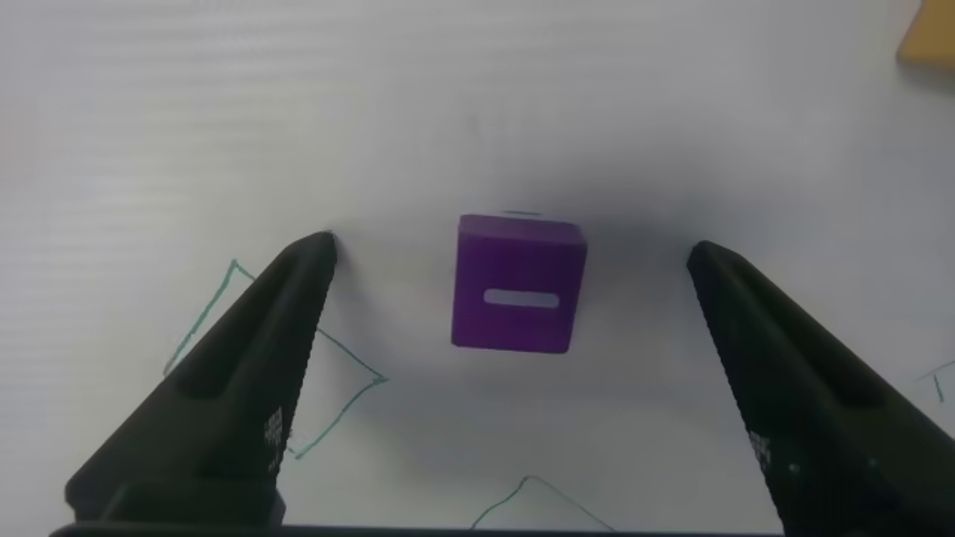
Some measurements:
Query: Pushing the yellow block at (927, 49) rightward: does that bring it nearer the image centre?
Result: No
Query: Starting at the middle of the photo, does the path to the yellow block at (927, 49) head away from or towards the right border?
Result: Towards
Query: Suppose the image is rotated 180 degrees. Which of the yellow block at (927, 49) or the purple block at (523, 255) would end up nearer the bottom edge?
Result: The yellow block
Query: If objects were handed over in order from the top of the image to the bottom, which of the yellow block at (927, 49) or the purple block at (523, 255) would be handed over first?
Result: The yellow block
